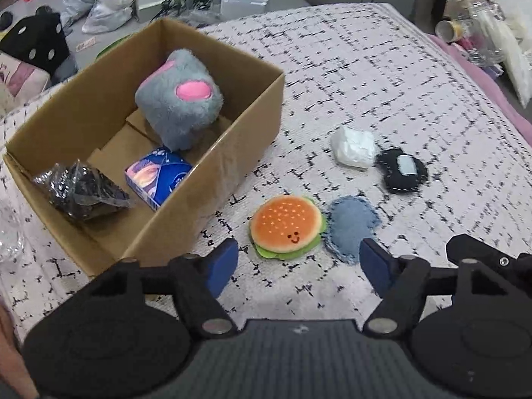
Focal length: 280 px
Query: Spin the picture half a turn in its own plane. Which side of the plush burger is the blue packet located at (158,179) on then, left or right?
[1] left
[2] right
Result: 2
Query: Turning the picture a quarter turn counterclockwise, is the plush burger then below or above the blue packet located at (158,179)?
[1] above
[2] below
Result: 1
